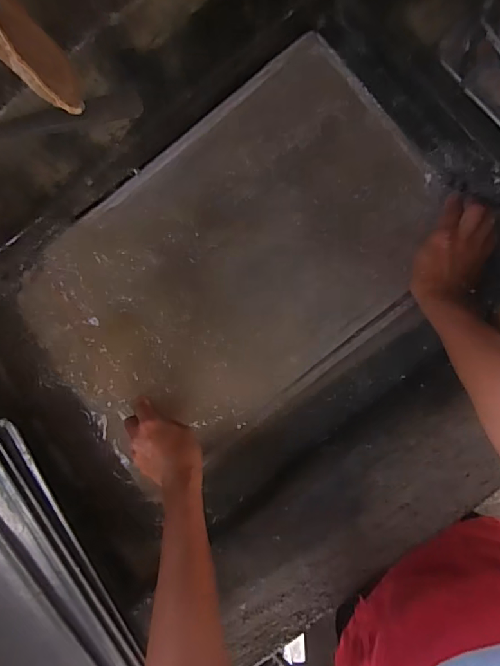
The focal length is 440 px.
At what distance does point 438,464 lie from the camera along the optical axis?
47.0 cm

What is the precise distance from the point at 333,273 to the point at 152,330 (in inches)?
9.30

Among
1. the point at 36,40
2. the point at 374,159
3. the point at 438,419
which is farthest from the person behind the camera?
the point at 374,159

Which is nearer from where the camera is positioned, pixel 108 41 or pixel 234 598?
pixel 234 598

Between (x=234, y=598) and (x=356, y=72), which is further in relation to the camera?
(x=356, y=72)

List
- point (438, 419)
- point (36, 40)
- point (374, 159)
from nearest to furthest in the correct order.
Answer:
point (36, 40) → point (438, 419) → point (374, 159)

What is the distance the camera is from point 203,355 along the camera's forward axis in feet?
1.81

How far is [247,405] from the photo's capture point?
0.54m

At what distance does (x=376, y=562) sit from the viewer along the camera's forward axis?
0.47 metres

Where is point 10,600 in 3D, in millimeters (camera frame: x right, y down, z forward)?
(-267, 297, 499)

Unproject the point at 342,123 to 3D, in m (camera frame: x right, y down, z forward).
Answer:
(0.113, -0.256, 0.536)

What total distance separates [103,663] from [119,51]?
27.41 inches

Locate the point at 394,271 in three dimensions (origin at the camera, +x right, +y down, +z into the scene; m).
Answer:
(0.175, -0.075, 0.535)

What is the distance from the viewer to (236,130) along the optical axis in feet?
1.82

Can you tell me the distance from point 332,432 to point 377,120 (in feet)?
1.25

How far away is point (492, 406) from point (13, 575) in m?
0.52

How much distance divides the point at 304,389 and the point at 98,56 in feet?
1.55

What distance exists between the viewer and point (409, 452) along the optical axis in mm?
473

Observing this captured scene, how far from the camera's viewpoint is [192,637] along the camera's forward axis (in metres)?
0.36

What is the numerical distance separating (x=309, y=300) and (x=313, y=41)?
0.33m

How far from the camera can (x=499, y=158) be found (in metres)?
0.47

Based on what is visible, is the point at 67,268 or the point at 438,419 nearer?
the point at 438,419

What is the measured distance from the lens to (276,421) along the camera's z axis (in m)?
0.53
